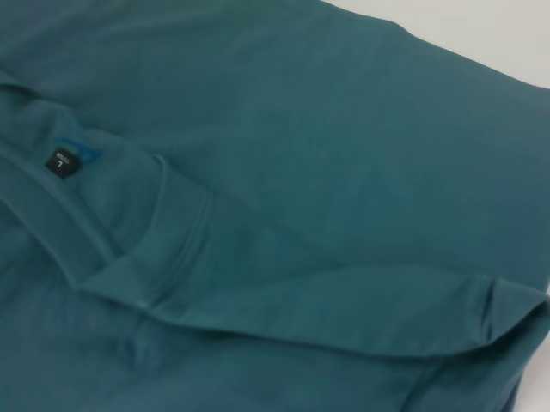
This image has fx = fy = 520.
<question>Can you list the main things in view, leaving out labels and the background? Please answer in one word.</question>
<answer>Shirt</answer>
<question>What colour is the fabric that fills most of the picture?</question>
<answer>Dark teal</answer>
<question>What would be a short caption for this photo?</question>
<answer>Rumpled clothing on a pale surface</answer>
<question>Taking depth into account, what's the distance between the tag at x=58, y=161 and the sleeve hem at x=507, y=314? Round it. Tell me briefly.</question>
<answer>Roughly 10 in in a straight line.</answer>
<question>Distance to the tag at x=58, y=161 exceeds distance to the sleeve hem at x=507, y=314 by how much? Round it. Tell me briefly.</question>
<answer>I'd say 2 in.</answer>
